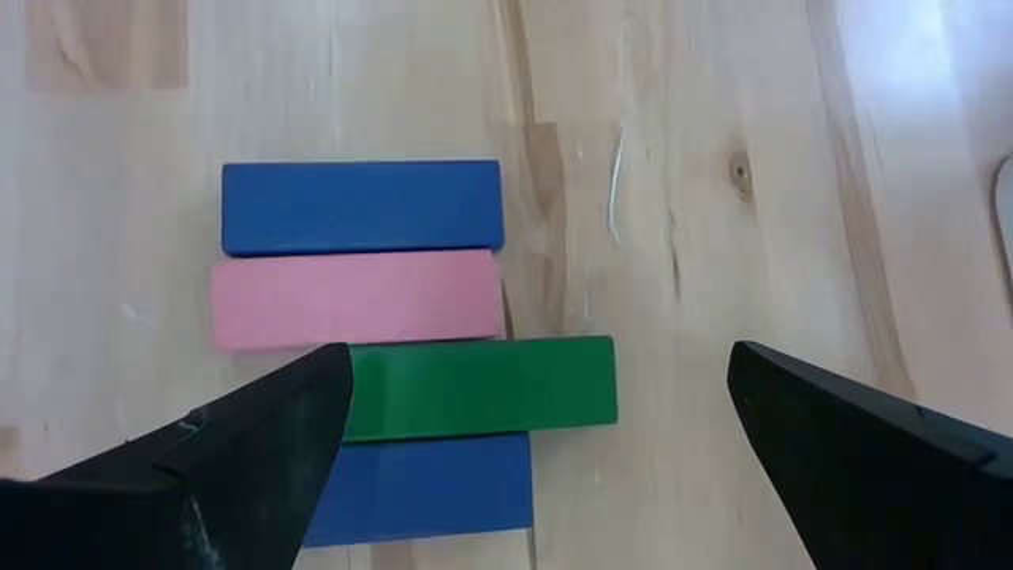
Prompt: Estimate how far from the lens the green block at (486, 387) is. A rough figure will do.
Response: I'd estimate 14 cm.

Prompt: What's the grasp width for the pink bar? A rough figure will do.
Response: Roughly 2 cm.

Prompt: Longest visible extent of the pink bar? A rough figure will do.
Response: around 7 cm

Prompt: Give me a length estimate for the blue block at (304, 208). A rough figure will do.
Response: 7 cm, roughly.

